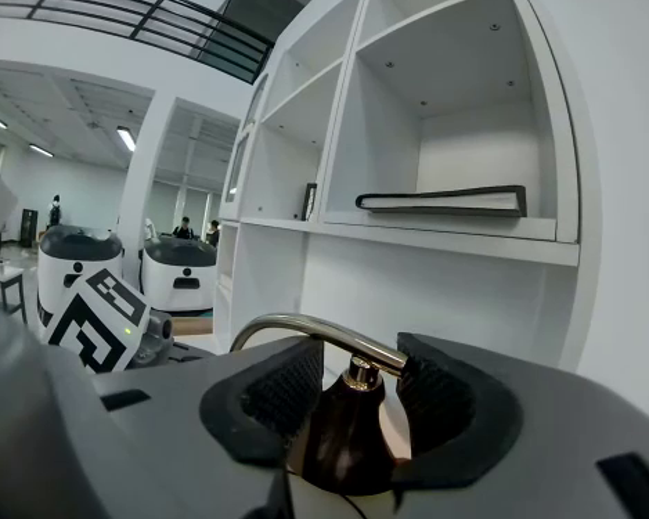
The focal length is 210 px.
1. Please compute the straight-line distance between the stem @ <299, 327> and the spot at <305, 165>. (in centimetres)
69.6 cm
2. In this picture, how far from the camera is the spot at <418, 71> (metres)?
0.253 m
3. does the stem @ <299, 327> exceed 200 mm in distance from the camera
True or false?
false
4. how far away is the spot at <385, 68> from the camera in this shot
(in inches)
10.6 in
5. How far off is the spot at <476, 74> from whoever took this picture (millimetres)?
210 mm
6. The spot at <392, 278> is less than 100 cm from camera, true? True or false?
true
